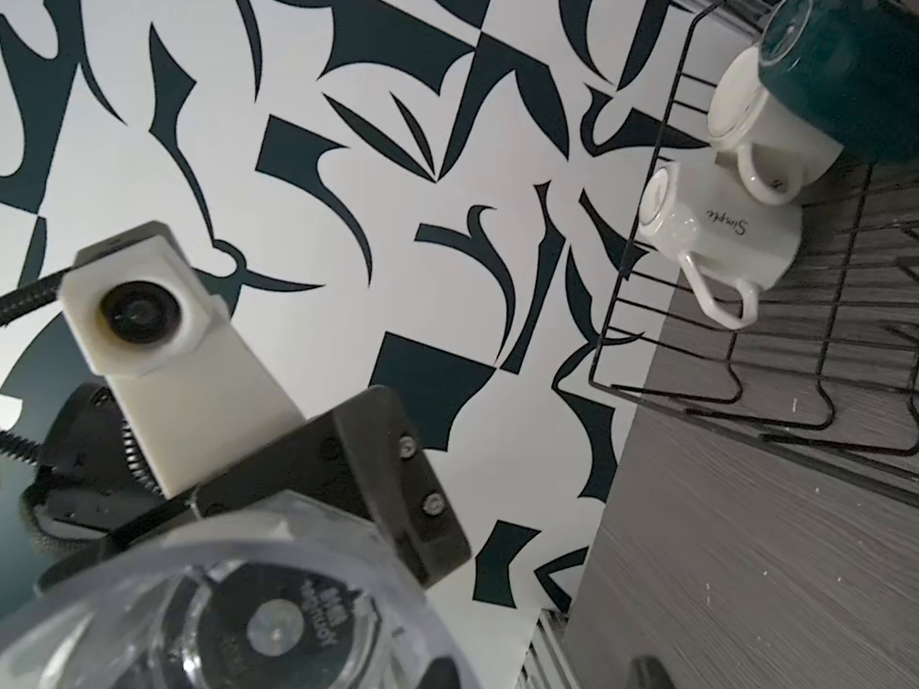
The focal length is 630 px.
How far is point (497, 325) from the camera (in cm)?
71.2
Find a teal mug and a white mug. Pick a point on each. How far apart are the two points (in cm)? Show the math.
Teal mug: at (865, 67), depth ~ 36.3 cm
White mug: at (752, 125), depth ~ 45.9 cm
Gap in the image plane ~ 3.5 cm
Depth gap = 45.9 - 36.3 = 9.6 cm
Total distance = sqrt(gap in the image plane**2 + depth gap**2) = sqrt(3.5**2 + 9.6**2) = 10.2 cm
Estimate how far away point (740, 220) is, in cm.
47.2
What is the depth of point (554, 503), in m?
0.750
